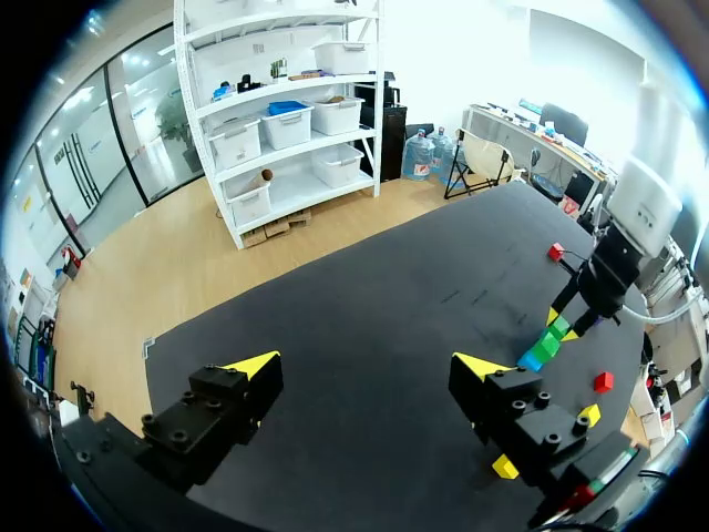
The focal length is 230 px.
- the spot at (277, 131) to the matte dark bench seen at (367, 288) depth separation: 27.3 inches
- the spot at (387, 191) observed depth: 73.0 inches
- foreground pick, the spot at (281, 128) vs the spot at (542, 315): the spot at (542, 315)
- the spot at (486, 152) depth value: 50.5 inches
- straight-line distance the matte dark bench seen at (367, 288) to the spot at (277, 131): 46.0 inches
